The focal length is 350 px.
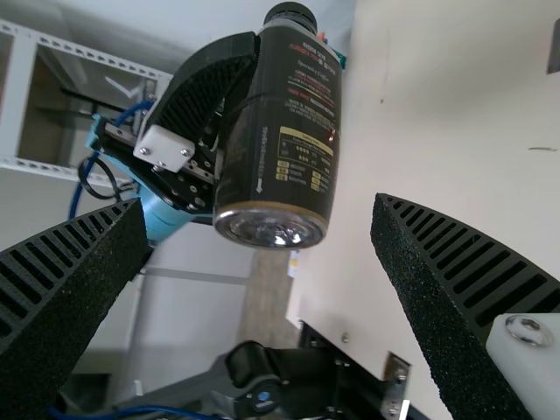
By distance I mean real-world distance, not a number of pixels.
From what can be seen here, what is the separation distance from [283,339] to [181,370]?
36.73 inches

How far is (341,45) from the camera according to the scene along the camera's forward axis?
28.53 inches

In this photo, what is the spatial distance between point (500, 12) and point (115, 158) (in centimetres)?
41.4

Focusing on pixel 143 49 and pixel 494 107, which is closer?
pixel 494 107

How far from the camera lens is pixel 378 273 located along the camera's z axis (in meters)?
0.47

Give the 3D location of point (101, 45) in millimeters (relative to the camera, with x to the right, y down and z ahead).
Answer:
(-637, -580, 1203)

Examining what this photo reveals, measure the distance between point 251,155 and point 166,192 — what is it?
0.13 metres

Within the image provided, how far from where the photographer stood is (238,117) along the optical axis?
0.19 m

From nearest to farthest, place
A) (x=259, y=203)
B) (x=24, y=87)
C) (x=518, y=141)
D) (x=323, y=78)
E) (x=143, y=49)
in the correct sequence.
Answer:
1. (x=259, y=203)
2. (x=323, y=78)
3. (x=518, y=141)
4. (x=24, y=87)
5. (x=143, y=49)

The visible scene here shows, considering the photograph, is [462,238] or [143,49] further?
[143,49]

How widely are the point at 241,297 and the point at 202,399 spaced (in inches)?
94.93

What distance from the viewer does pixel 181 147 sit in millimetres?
246

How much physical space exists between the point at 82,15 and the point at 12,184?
4.499 feet

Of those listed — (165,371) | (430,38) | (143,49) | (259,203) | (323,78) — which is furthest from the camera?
(165,371)

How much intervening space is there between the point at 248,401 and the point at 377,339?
18.9cm

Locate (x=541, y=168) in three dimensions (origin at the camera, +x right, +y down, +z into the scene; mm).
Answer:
(231, -37, 301)

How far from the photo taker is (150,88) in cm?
111.7

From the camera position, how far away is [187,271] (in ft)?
8.63

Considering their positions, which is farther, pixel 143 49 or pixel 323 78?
pixel 143 49

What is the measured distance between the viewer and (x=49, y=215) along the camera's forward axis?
2.01 meters

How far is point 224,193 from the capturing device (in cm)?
17.9

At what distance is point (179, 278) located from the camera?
260.3 cm

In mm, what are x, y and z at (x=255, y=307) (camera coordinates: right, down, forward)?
(-203, 797, 2802)
